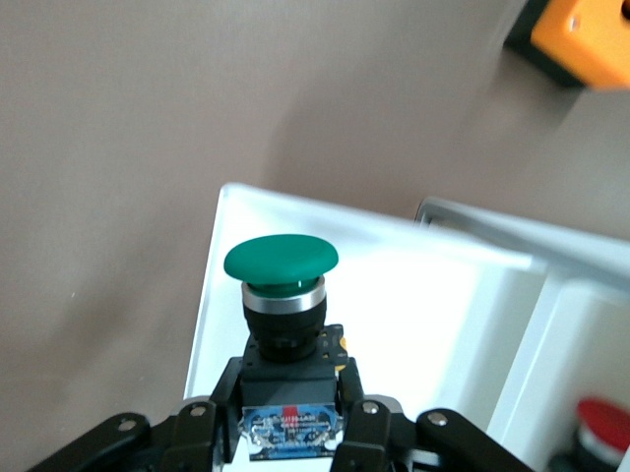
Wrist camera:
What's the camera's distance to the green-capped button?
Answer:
approximately 0.121 m
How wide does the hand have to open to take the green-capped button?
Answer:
approximately 0.036 m
